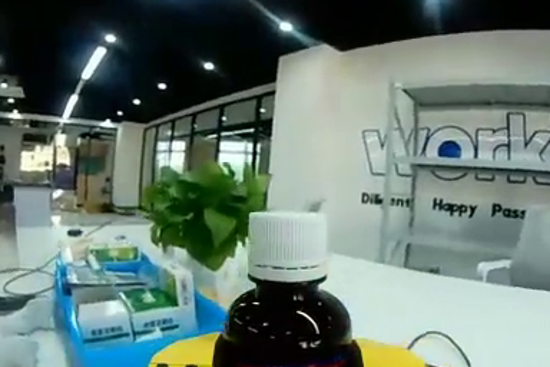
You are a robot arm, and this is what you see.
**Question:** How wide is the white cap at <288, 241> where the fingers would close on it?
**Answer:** roughly 0.025 m

